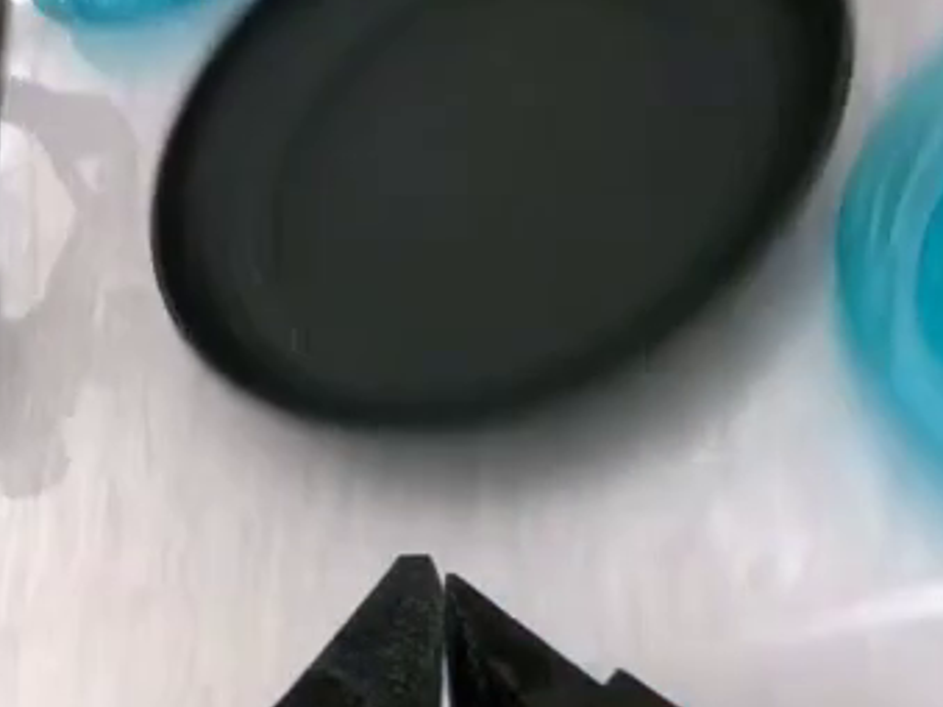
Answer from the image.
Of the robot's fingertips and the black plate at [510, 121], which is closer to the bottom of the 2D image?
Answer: the robot's fingertips
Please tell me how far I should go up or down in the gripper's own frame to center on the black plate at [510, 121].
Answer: up 4.9 centimetres
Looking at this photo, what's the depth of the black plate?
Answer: about 25.8 centimetres
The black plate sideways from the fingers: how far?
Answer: right 3.8 centimetres
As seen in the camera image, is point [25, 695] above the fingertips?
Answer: no
